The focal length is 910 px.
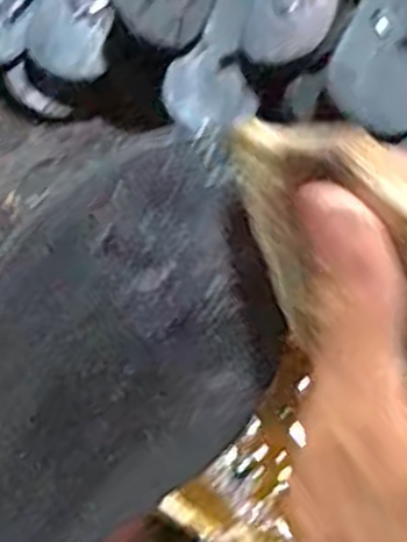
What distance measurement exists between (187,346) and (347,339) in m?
0.08

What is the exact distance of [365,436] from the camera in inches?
9.25

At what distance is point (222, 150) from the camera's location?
29.2 cm

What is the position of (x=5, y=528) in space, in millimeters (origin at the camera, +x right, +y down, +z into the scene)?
(-63, 81, 305)

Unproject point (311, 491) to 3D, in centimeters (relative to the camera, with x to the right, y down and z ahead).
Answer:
(2.8, 5.6, 24.0)

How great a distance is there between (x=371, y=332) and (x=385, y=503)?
0.138ft

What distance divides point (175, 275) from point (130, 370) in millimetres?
34

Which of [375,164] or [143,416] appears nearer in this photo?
[375,164]

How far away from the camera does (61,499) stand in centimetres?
30.7

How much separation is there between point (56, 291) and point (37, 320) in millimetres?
11

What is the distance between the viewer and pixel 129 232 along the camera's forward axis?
11.50 inches

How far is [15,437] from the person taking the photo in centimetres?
30.2

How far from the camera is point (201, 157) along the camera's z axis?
29.1 cm

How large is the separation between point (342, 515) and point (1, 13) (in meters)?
0.55

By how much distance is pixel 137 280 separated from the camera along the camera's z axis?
29.7 cm

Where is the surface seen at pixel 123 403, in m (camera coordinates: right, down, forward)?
(-0.026, 0.042, 0.306)

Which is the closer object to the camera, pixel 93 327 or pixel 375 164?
pixel 375 164

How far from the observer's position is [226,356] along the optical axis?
0.31m

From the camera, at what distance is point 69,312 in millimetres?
296

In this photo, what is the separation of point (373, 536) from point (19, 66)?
0.55 m
